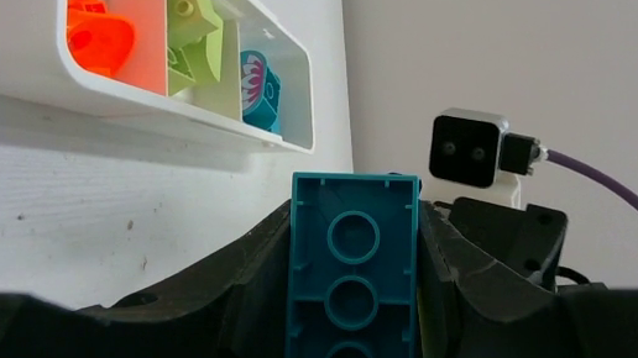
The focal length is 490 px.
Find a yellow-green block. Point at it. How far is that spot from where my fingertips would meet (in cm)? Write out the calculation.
Where the fingertips would meet: at (365, 208), depth ≈ 14.9 cm
Yellow-green block: at (193, 19), depth ≈ 26.8 cm
Forward = object depth - fingertip depth = 26.8 - 14.9 = 11.9 cm
Right of the fingertips ≈ -10.1 cm
Down from the fingertips ≈ -9.3 cm
Distance = √(forward² + right² + down²) = √(11.9² + (-10.1)² + (-9.3)²) = 18.2 cm
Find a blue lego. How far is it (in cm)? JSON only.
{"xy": [350, 306], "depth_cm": 11.7}
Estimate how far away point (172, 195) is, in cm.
32.1
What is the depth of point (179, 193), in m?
0.330
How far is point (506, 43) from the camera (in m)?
0.846
